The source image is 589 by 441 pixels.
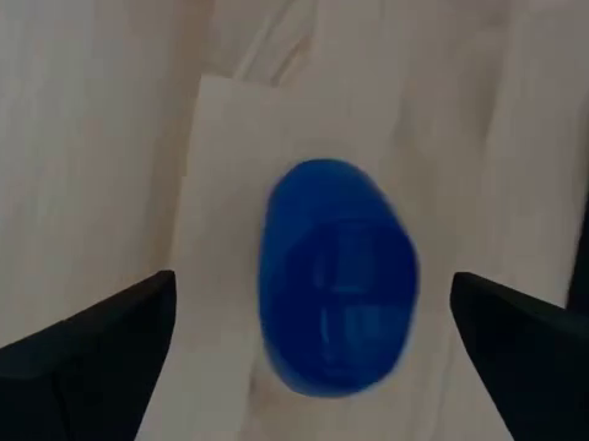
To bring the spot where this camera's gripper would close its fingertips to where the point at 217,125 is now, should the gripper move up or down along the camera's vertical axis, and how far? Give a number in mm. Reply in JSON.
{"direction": "up", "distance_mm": 64}

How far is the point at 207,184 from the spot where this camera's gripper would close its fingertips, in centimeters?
9.4

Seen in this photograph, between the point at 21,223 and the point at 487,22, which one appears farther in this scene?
the point at 487,22

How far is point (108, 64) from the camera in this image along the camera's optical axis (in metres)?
0.174

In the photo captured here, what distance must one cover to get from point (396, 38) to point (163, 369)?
19.2cm

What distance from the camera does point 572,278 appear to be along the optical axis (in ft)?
0.688

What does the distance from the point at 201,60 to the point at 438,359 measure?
0.608 feet

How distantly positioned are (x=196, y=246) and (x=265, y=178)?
45mm

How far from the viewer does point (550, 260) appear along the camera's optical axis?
20.9cm

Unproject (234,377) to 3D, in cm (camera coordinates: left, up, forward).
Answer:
(2.8, -7.5, 18.7)

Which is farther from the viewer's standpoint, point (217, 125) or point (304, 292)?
point (217, 125)

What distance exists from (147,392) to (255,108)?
5.23 inches

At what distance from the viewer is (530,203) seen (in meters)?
0.206

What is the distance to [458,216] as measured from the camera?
0.200 m

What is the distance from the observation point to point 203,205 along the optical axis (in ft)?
0.597

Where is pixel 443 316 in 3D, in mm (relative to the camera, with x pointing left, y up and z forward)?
(-75, -49, 201)

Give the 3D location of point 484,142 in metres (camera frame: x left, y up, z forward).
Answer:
(-0.095, 0.039, 0.201)

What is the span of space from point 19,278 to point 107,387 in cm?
13.4

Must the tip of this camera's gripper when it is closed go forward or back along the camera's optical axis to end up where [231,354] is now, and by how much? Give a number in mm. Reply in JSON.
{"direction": "forward", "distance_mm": 76}

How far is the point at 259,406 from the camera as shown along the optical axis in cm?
18.9

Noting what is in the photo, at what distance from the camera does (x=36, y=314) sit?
0.566 feet

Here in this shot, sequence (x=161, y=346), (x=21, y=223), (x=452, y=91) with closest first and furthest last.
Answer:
(x=161, y=346)
(x=21, y=223)
(x=452, y=91)

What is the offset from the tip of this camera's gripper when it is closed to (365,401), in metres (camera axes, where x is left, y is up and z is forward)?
(-0.028, -0.070, 0.087)

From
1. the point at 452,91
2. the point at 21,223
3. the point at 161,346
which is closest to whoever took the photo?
the point at 161,346

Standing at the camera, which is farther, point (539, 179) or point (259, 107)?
point (539, 179)

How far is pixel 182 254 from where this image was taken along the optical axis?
0.181m

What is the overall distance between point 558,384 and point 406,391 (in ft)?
0.457
